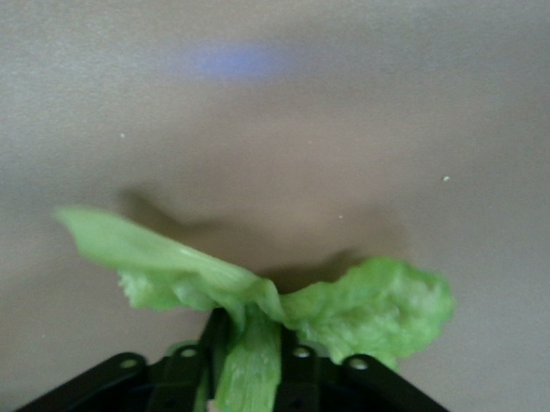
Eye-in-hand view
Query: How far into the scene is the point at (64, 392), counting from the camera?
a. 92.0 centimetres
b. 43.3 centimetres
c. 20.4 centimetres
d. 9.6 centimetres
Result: d.
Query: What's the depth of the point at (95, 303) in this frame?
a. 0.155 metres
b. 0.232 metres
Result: a.
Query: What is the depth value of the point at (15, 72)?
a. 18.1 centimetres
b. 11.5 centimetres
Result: b.
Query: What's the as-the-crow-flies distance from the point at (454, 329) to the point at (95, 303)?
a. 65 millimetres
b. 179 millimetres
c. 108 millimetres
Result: b.
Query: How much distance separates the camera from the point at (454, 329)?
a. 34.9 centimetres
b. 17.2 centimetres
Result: b.
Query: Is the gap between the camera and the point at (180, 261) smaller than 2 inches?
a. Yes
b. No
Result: b.
